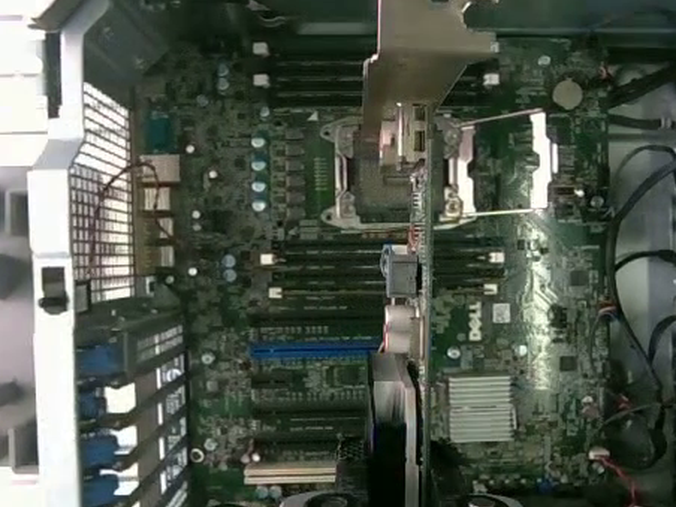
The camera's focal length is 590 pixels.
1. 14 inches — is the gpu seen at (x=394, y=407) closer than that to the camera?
Yes
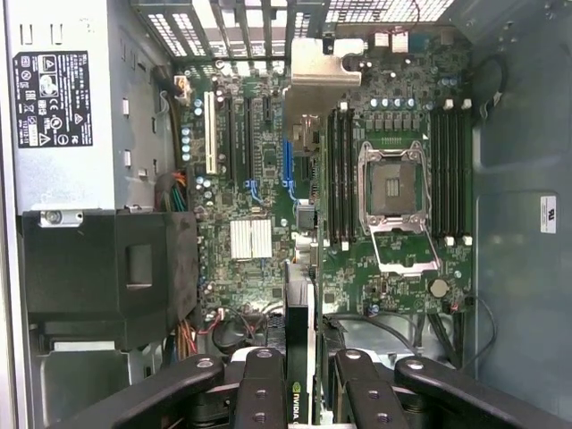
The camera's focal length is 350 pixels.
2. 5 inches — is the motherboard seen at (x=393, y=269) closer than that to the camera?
No
